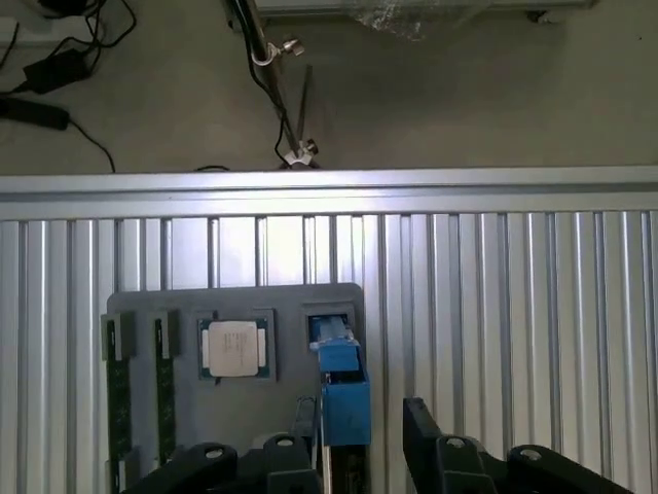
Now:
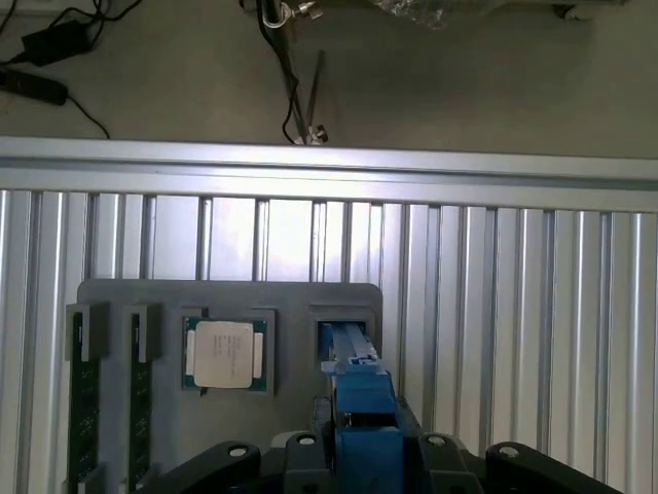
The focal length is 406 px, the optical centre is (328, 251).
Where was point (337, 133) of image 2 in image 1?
[328, 144]
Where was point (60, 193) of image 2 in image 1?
[90, 221]
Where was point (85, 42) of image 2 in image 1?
[84, 69]
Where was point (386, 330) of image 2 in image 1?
[369, 322]
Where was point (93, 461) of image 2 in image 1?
[128, 444]
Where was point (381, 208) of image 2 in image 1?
[362, 219]
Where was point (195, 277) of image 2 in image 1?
[208, 285]
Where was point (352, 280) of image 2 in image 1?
[339, 280]
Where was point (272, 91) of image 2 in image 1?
[264, 106]
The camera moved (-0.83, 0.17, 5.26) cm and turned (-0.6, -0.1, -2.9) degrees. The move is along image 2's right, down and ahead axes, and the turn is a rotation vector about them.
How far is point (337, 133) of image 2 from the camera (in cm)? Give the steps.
In image 1: (328, 144)
Lens distortion: small
With the camera's turn undone = (328, 144) rotated by (0.6, 0.1, 2.9) degrees = (334, 140)
Shift in y = 140 − 133 = 7 px, too small to triangulate
Depth by eye ≈ 113.3 cm
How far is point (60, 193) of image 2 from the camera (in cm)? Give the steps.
In image 1: (90, 221)
Lens distortion: small
With the camera's turn undone = (90, 221) rotated by (0.6, 0.1, 2.9) degrees = (93, 205)
Shift in x = 93 − 60 = 33 px
Pixels from centre = 93 − 328 = -235 px
Depth = (focal length × move right − pixels from centre × move ahead) / shift = (406 × (-0.83) − (-235) × 5.26) / 33 = (-336.98 − (-1236.1)) / 33 = 899.12 / 33 = 27.2 cm
